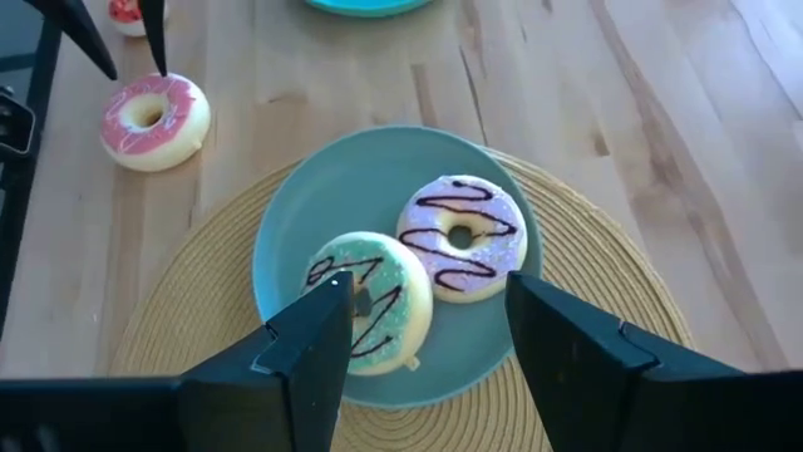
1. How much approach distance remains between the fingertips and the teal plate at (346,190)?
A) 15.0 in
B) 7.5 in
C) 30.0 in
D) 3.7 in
B)
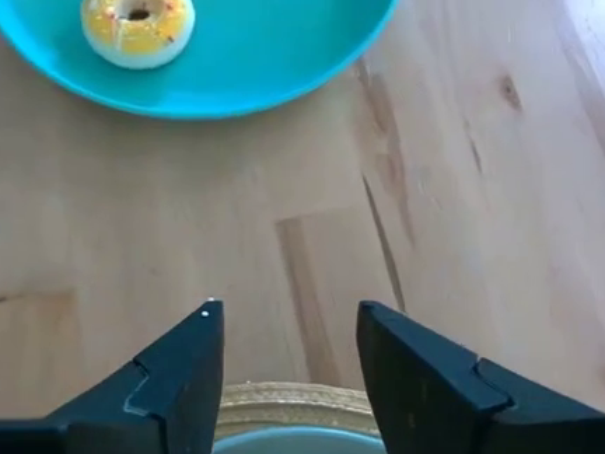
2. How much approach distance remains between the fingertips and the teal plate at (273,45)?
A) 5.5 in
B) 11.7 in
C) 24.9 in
A)
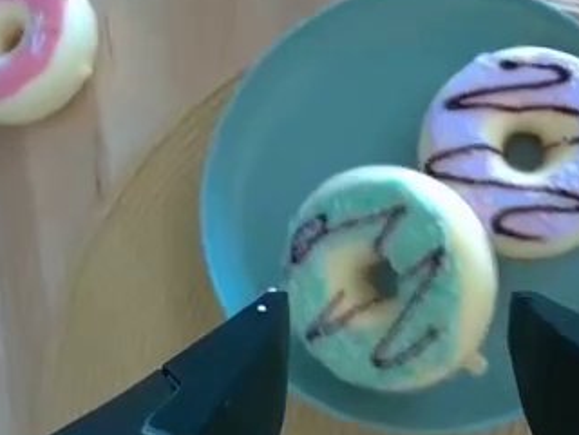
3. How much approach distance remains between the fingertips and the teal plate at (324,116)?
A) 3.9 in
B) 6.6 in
B)
